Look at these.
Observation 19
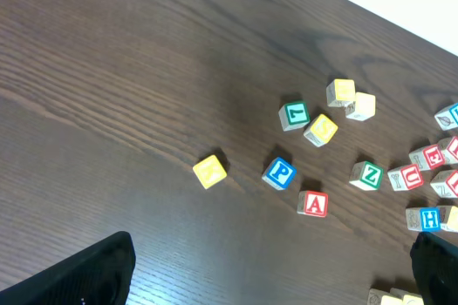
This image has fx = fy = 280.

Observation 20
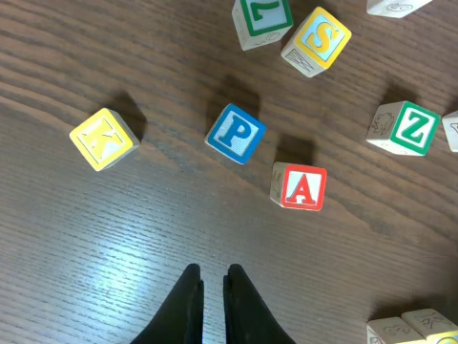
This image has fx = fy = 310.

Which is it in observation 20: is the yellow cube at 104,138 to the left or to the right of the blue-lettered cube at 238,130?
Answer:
Left
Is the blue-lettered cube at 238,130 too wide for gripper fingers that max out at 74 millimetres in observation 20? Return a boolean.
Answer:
False
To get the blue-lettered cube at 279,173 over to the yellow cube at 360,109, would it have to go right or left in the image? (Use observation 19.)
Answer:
Right
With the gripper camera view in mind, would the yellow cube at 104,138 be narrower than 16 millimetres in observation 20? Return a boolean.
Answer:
False
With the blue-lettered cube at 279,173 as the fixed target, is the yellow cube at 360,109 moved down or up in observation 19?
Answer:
Down
